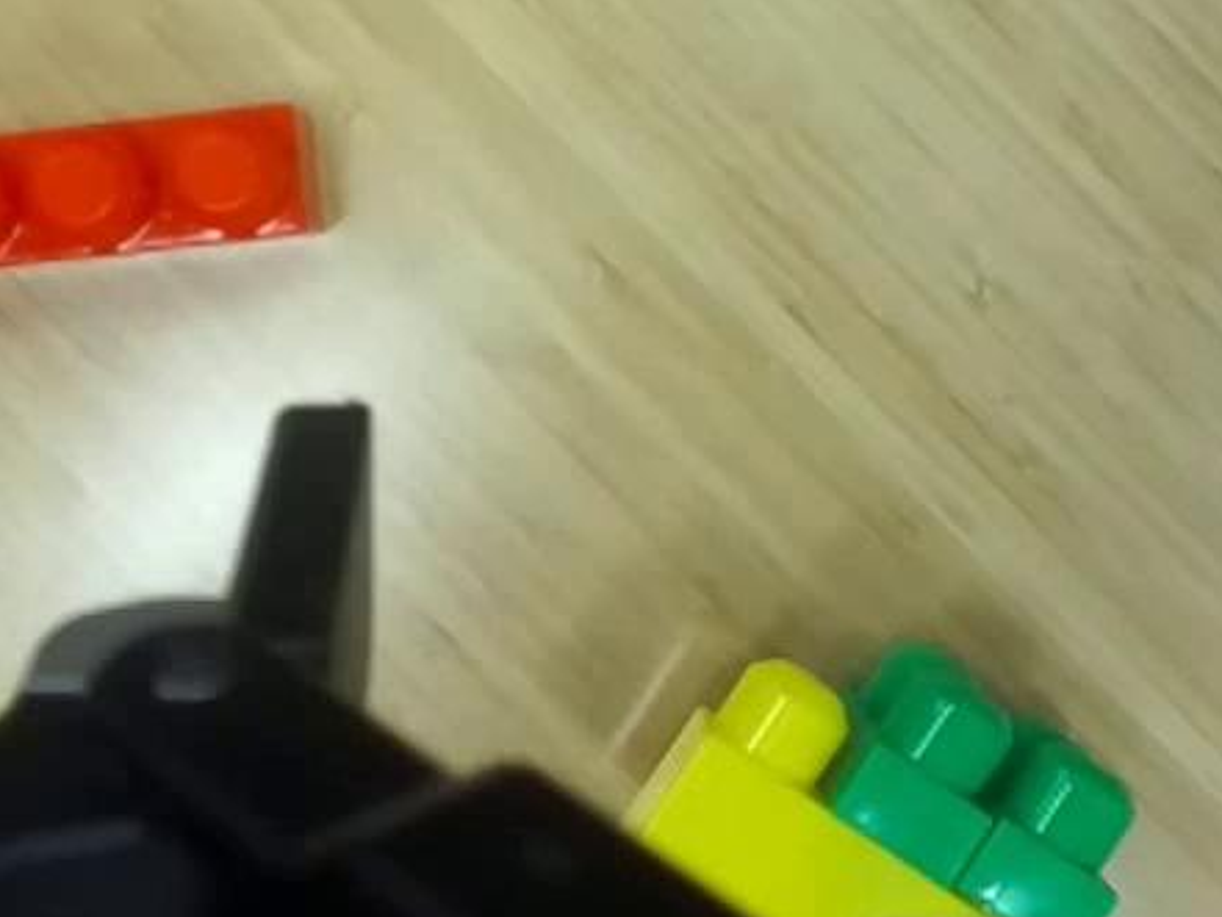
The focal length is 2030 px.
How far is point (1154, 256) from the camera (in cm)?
50.2
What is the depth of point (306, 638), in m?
0.125
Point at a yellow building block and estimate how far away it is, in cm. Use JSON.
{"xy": [738, 824], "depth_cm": 43.8}
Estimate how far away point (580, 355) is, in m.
0.505
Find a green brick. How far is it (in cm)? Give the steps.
Position in the image: (896, 802)
Endpoints: (834, 764), (971, 853)
Size in pixels = sqrt((971 - 834)^2 + (853 - 764)^2) = 163 px
True size: about 3.5 cm
Distance from the camera = focal length * true size / size in pixels = 2030 * 3.5 / 163 = 43.6 cm
